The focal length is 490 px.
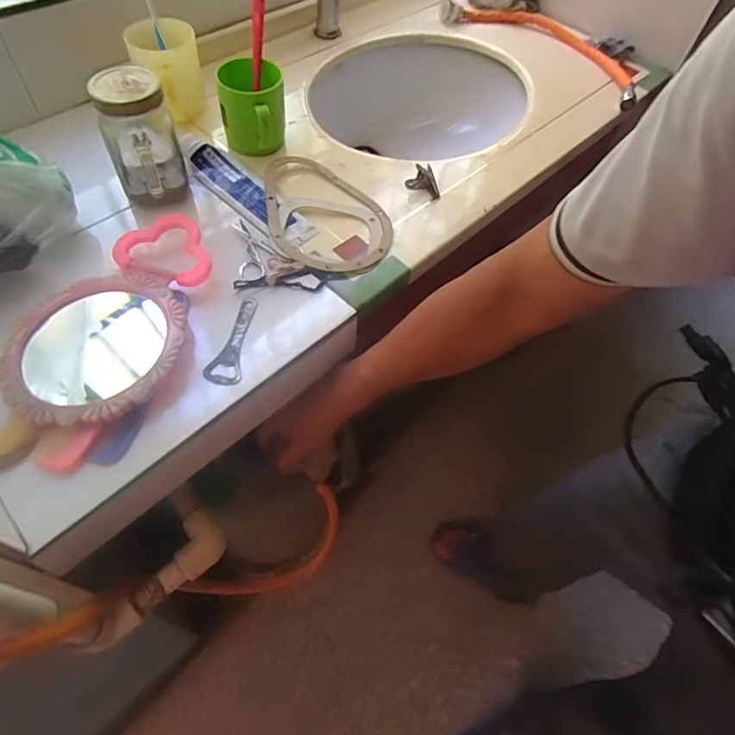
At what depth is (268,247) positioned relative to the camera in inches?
21.76

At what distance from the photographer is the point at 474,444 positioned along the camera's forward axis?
50.14 inches

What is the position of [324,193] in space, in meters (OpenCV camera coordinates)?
(-0.056, -0.227, 0.622)

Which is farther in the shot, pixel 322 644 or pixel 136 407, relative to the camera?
pixel 322 644

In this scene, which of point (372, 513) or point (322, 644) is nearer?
point (322, 644)

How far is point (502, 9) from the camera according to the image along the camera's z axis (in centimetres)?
91.0

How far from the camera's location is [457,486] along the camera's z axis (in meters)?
1.259

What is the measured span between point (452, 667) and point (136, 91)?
1.163 metres

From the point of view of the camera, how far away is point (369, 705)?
1012 mm

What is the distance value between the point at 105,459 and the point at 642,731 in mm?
723

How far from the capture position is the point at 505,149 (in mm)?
709

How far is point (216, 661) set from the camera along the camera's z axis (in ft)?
3.425

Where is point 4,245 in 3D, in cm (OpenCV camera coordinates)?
(-35.7, -12.0, 46.0)

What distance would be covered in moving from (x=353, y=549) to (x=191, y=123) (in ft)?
3.144

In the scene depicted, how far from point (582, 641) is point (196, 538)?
95.2 cm

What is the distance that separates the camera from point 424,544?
120.4 cm

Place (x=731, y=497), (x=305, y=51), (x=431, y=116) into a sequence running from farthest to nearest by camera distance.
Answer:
1. (x=431, y=116)
2. (x=305, y=51)
3. (x=731, y=497)

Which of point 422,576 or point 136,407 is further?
point 422,576

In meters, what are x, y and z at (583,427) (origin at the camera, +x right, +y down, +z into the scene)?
(0.537, 0.148, 1.241)

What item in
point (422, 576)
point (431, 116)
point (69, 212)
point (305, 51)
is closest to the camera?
point (69, 212)

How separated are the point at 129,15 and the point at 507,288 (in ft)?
2.151

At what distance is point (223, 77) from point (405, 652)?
3.692 feet

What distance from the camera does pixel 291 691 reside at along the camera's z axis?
1.025 m
